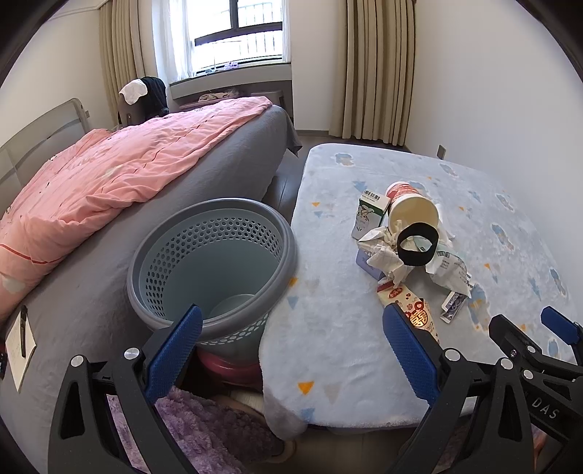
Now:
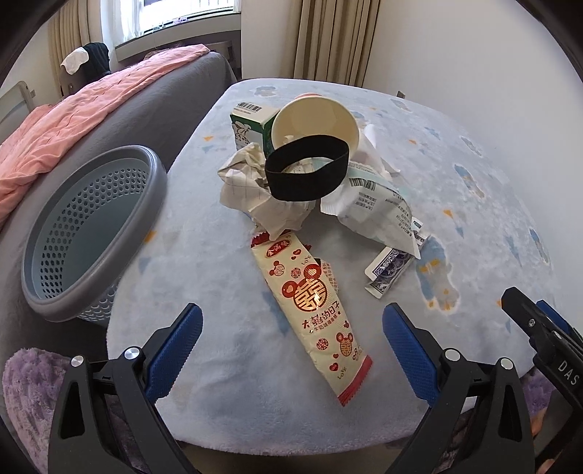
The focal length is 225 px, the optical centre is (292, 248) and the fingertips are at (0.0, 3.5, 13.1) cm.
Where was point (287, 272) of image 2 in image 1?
[404, 306]
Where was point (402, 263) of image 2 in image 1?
[460, 301]
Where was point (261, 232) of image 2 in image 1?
[384, 282]
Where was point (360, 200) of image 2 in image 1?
[442, 264]
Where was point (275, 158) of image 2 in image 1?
[400, 238]
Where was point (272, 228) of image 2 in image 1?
[397, 281]
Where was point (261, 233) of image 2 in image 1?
[384, 283]
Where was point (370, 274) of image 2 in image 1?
[444, 308]
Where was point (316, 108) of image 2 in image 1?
[418, 204]
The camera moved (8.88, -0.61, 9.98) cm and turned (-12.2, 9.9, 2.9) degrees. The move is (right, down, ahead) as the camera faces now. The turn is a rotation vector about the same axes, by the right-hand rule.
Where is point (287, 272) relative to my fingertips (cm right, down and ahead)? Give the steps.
Same point in image 1: (404, 306)
Lens distortion: too large to triangulate
Depth: about 14.9 cm
Right of the camera = (x - centre x) * depth / focal length = (287 - 292) * 14.9 / 225 = -0.3 cm
Down from the camera = (y - centre y) * depth / focal length = (272 - 248) * 14.9 / 225 = 1.6 cm
From the fingertips = (right, down, depth) - fingertips = (-0.3, 1.6, 14.9) - (0.0, 3.5, 13.1) = (-0.3, -1.9, 1.8) cm
Would closing now pinch that exact spot? no
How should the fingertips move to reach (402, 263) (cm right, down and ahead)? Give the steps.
Same point in image 1: (460, 301)
Lens distortion: too large to triangulate
Depth: about 16.9 cm
Right of the camera: about 9.1 cm
Down from the camera: about 1.2 cm
From the fingertips = (right, down, depth) - fingertips = (9.1, 1.2, 16.9) - (0.0, 3.5, 13.1) = (9.1, -2.3, 3.8) cm
Would closing now pinch that exact spot? no
